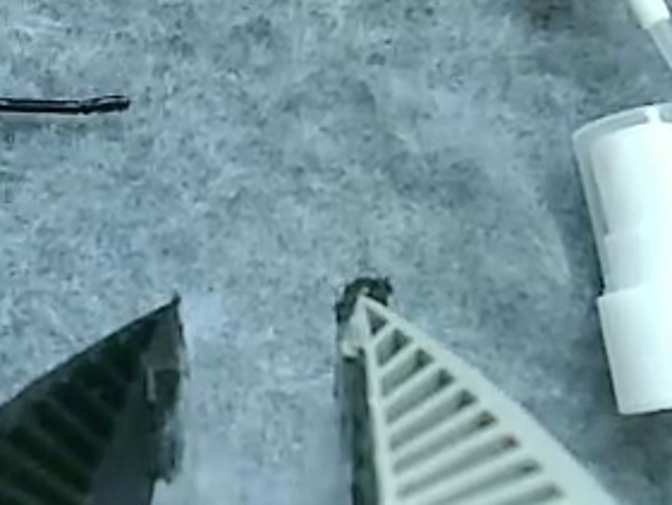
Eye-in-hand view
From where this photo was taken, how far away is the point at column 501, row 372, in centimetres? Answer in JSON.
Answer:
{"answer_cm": 16.7}
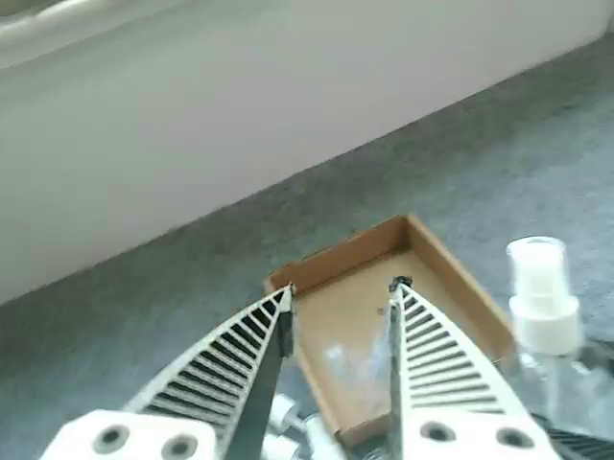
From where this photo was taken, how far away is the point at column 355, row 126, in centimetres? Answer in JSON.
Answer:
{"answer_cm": 53.1}
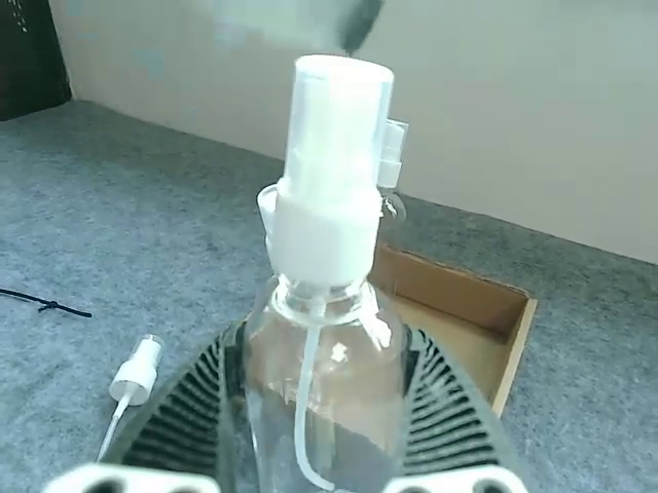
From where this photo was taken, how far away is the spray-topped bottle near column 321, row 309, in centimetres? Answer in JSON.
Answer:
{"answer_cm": 10.0}
